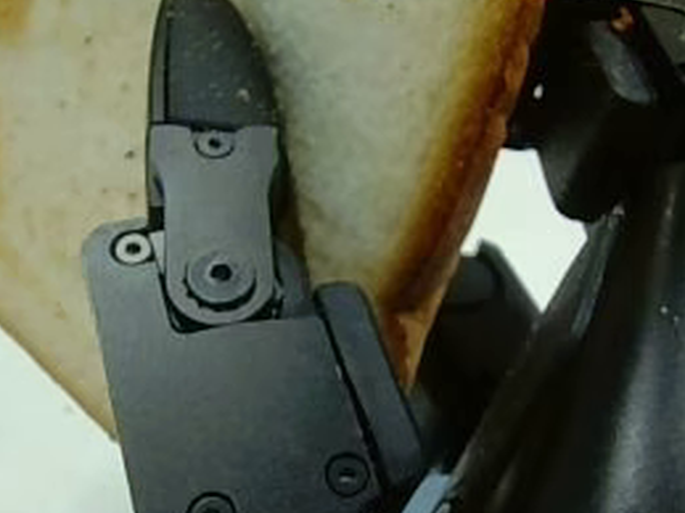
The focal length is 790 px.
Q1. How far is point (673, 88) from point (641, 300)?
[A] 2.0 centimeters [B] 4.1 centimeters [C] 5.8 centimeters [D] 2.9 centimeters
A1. [B] 4.1 centimeters

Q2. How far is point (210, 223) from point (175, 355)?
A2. 1.4 centimeters

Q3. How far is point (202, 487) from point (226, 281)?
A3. 2.0 centimeters

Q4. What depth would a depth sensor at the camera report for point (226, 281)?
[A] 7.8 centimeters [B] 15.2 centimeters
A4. [A] 7.8 centimeters

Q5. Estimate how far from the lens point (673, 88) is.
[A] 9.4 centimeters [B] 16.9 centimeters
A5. [A] 9.4 centimeters

